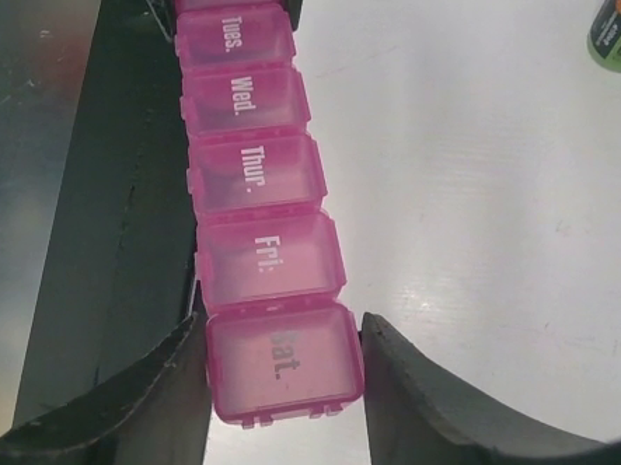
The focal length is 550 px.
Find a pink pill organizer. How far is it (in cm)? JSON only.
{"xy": [282, 341], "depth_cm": 14.1}
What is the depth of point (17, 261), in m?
0.463
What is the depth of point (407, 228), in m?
0.395
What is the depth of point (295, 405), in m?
0.135
